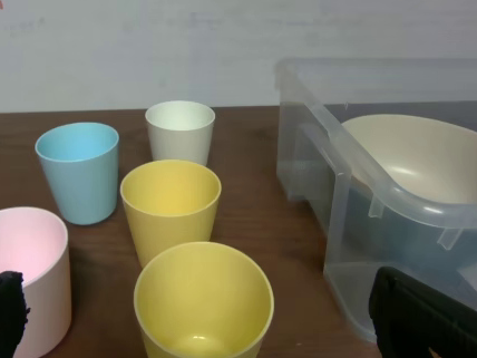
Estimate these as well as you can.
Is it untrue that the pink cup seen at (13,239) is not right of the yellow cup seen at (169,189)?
no
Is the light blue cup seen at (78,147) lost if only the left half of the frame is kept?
no
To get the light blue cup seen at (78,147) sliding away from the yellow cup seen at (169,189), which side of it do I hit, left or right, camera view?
right
